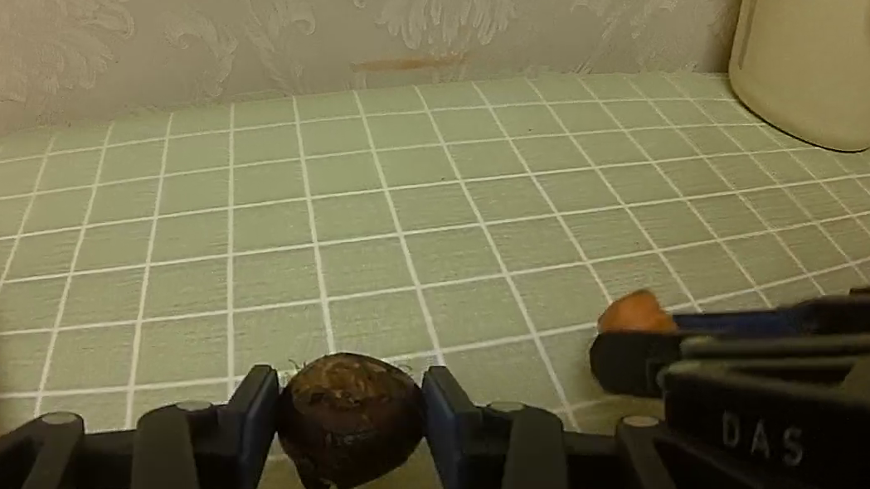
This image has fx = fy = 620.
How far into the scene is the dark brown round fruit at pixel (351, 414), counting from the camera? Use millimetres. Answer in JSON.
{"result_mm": 131}

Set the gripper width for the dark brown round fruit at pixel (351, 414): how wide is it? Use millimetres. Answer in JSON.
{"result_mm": 33}

